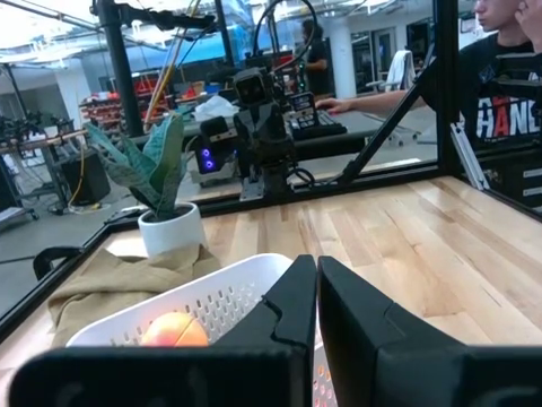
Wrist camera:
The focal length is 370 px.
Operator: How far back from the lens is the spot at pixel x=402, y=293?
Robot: About 38.3cm
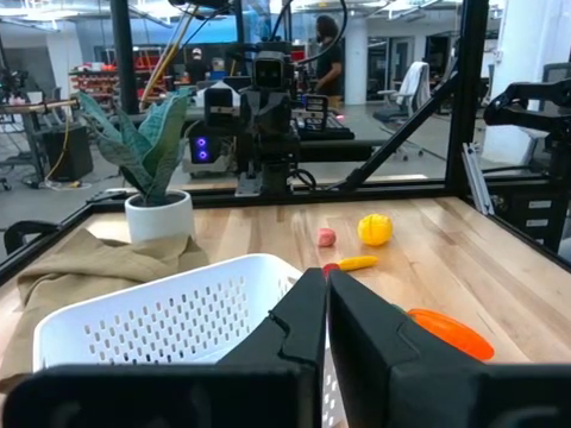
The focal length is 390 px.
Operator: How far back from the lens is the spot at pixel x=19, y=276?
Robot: About 41.5cm
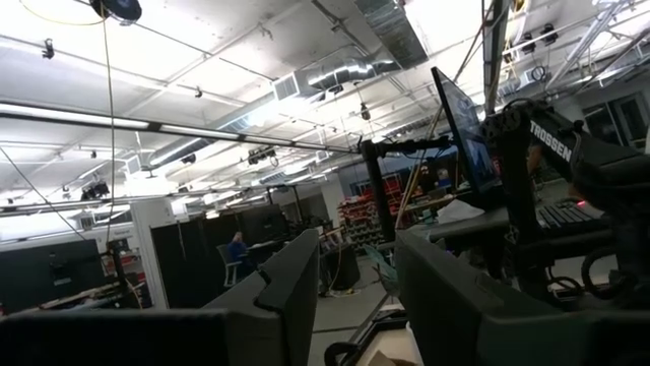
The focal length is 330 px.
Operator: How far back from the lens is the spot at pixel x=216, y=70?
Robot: About 334.5cm
